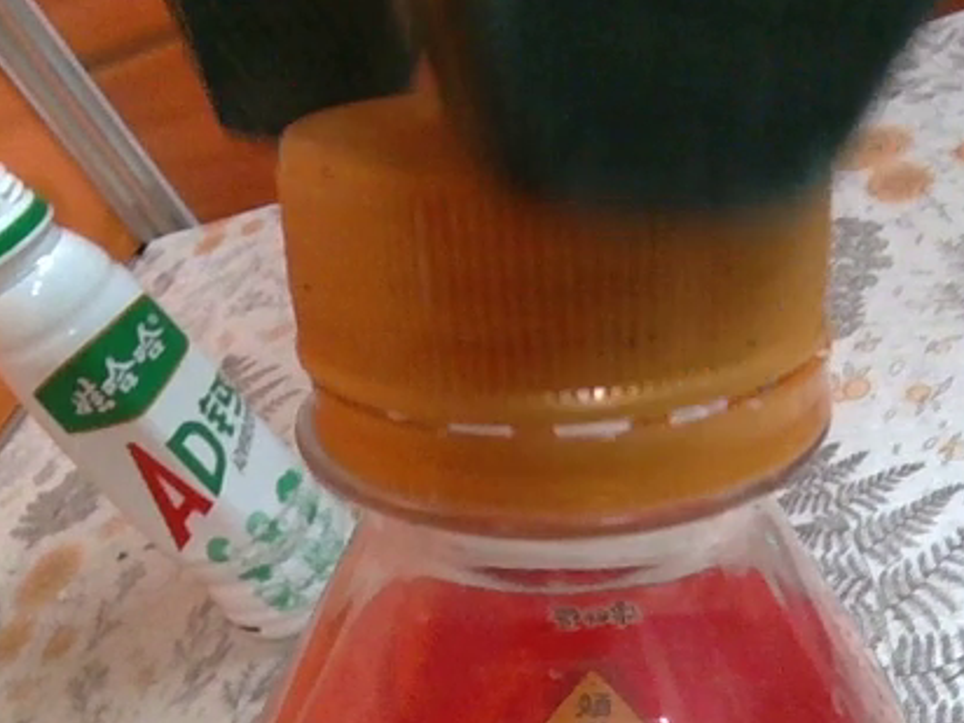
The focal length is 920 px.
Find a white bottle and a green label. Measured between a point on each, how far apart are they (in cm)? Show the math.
White bottle: at (146, 415), depth ≈ 30.0 cm
Green label: at (108, 382), depth ≈ 29.0 cm
Difference across the image ≈ 1.2 cm
Depth difference = 30.0 - 29.0 = 1.0 cm
Distance = √(difference across the image² + depth difference²) = √(1.2² + 1.0²) = 1.6 cm
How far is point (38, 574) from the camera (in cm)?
48.7
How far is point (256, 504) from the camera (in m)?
0.337
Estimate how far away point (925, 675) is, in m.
0.279
